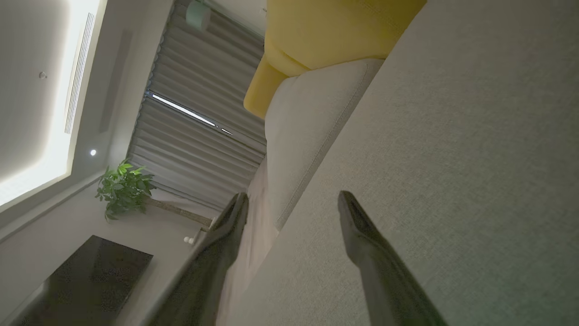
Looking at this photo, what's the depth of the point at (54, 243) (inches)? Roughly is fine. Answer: 89 in
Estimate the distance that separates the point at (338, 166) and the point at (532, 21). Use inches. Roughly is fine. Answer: 10 in
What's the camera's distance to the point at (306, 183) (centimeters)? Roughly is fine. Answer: 61 cm
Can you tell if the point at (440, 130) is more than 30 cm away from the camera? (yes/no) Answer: no
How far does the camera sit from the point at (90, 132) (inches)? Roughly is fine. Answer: 115 in
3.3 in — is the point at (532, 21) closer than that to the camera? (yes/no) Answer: no
